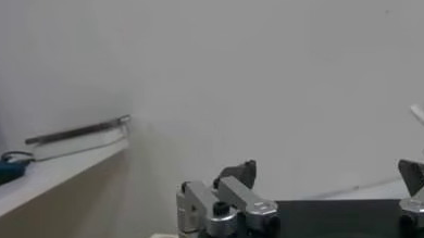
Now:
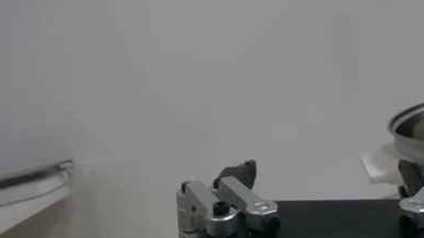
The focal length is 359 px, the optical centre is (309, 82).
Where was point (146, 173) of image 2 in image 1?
[196, 129]
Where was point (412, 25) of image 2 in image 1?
out of view
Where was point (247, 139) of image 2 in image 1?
[289, 99]
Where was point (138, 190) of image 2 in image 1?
[189, 144]
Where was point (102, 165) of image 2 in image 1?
[157, 121]
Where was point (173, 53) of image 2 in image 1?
[221, 16]
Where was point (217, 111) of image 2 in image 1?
[262, 72]
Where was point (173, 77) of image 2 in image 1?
[221, 39]
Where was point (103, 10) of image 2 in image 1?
out of view
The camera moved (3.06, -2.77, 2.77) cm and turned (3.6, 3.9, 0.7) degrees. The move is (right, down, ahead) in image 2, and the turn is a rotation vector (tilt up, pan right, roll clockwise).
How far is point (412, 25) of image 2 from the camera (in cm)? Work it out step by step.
In image 1: out of view, so can't triangulate
Estimated depth: about 68.0 cm
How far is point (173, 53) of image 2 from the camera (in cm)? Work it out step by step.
In image 1: (221, 16)
Lens distortion: small
With the camera's turn undone = (221, 16) rotated by (-3.6, -3.9, -0.7) degrees = (195, 39)
Parallax in x = 195 - 173 = 22 px
Pixels from centre = 195 - 309 = -114 px
Depth = (focal length * move right - pixels from centre * move ahead) / parallax = (359 * 3.06 - (-114) * 2.77) / 22 = (1098.54 - (-315.78)) / 22 = 1414.32 / 22 = 64.3 cm
